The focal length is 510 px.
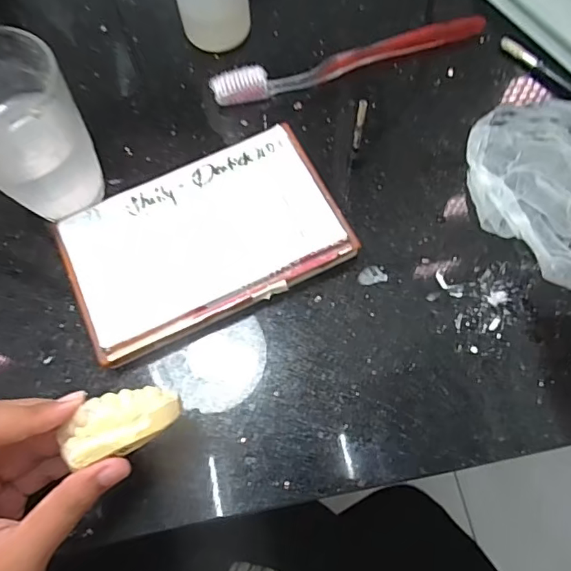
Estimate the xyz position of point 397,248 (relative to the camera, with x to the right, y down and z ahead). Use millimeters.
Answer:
(65, -22, 299)

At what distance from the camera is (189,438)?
0.859 feet

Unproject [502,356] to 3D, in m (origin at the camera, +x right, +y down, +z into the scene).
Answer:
(0.116, 0.038, 0.273)

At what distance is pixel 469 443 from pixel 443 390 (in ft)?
0.09

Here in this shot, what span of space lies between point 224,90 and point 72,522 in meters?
0.27

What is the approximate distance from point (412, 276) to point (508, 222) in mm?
65

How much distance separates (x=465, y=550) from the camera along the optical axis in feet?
1.84

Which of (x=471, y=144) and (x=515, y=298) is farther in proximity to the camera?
(x=471, y=144)

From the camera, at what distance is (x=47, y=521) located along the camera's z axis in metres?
0.20

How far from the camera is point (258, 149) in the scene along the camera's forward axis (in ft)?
0.99

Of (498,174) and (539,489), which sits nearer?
(498,174)

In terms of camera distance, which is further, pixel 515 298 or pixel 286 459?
pixel 515 298

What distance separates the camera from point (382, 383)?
270 mm

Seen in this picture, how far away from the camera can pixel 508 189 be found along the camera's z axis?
307mm

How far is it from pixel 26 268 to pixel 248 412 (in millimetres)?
159

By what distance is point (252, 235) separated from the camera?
0.28 m

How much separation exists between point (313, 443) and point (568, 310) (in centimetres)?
15.8

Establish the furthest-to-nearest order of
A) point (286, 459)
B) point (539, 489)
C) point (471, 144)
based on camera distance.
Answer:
1. point (539, 489)
2. point (471, 144)
3. point (286, 459)

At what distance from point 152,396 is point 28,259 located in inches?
5.31

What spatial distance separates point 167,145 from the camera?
33.3cm

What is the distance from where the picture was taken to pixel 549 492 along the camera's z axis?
2.767ft

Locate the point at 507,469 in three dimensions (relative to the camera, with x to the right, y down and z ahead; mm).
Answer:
(398, 330, 906)

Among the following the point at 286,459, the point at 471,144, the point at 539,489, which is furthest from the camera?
the point at 539,489
